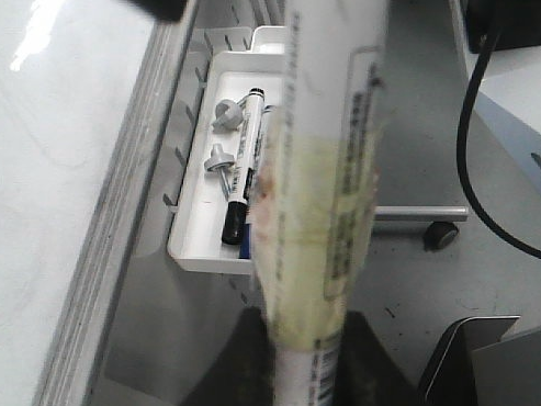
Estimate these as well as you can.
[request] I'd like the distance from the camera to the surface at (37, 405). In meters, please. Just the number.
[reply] 0.215
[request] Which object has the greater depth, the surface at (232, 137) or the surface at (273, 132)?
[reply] surface at (232, 137)
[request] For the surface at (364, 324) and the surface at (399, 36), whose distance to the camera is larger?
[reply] surface at (399, 36)
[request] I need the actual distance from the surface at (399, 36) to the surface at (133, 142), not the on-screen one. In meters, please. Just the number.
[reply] 1.305
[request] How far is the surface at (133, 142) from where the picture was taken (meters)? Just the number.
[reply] 0.274
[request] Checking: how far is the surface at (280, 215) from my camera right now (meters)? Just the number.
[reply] 0.091
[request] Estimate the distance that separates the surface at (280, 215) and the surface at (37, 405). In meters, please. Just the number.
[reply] 0.170
